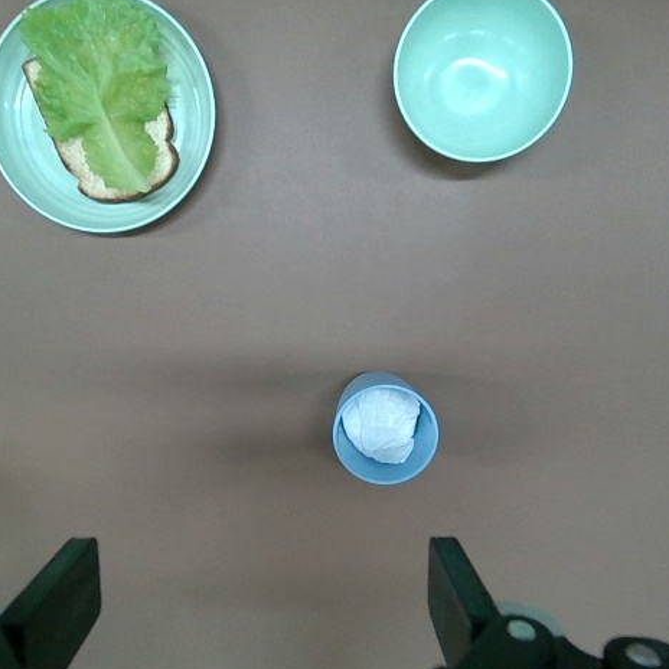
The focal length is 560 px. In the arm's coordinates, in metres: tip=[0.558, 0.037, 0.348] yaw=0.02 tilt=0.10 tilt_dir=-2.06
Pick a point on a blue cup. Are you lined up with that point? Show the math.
Blue cup: at (369, 469)
Going straight down, the gripper lands at: (310, 335)
Offset right in the picture ≈ 0.050 m
Offset up in the picture ≈ -0.098 m
Picture right, in the arm's axes = (cos(yaw), sin(yaw)) = (cos(0.02), sin(0.02)) = (1.000, 0.020)
Picture up, in the arm's axes = (-sin(yaw), cos(yaw)) = (-0.020, 1.000)
Move = offset right × picture right + offset up × picture up = 0.050 × (1.000, 0.020) + (-0.098) × (-0.020, 1.000) = (0.052, -0.097) m
New position = tip + move = (0.558, 0.037) + (0.052, -0.097) = (0.610, -0.060) m
Length of the move = √(0.052² + (-0.097)²) = 0.110 m
Lined up (within 0.02 m)? 0.110 ≥ 0.02, so no
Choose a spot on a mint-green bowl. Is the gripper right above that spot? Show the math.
Mint-green bowl: at (485, 51)
Going straight down, the gripper lands at: (310, 335)
Offset right in the picture ≈ 0.151 m
Offset up in the picture ≈ 0.239 m
Picture right, in the arm's axes = (cos(yaw), sin(yaw)) = (cos(0.02), sin(0.02)) = (1.000, 0.020)
Picture up, in the arm's axes = (-sin(yaw), cos(yaw)) = (-0.020, 1.000)
Move = offset right × picture right + offset up × picture up = 0.151 × (1.000, 0.020) + 0.239 × (-0.020, 1.000) = (0.146, 0.242) m
New position = tip + move = (0.558, 0.037) + (0.146, 0.242) = (0.704, 0.279) m
Length of the move = √(0.146² + 0.242²) = 0.283 m
Lined up (within 0.02 m)? 0.283 ≥ 0.02, so no
